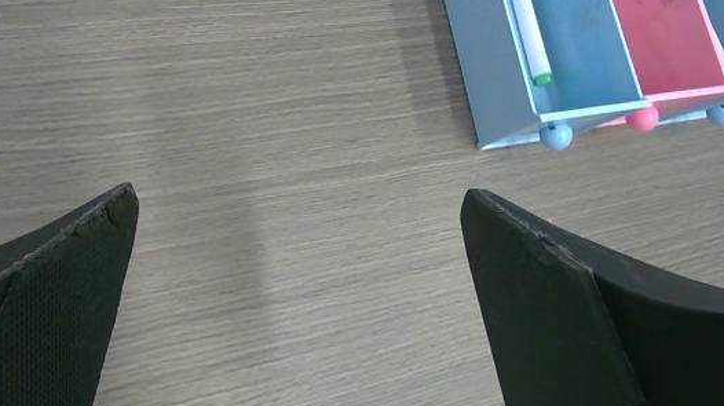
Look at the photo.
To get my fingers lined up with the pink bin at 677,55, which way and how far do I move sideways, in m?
Right: 0.253 meters

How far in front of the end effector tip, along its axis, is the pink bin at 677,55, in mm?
191 millimeters

